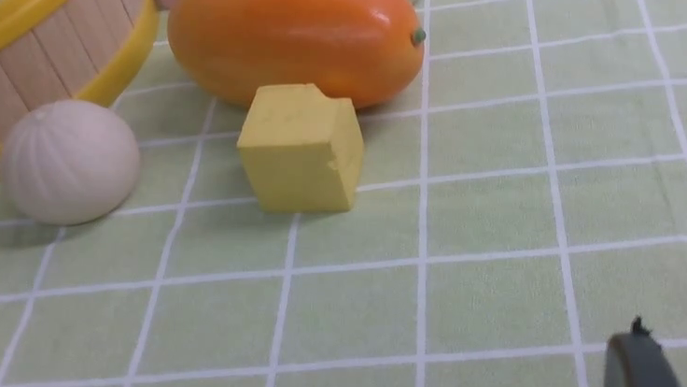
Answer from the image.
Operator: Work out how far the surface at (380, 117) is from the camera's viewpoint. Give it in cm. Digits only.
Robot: 34.1
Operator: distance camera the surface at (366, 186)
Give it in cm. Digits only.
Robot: 31.5
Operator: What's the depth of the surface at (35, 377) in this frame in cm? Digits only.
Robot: 29.1
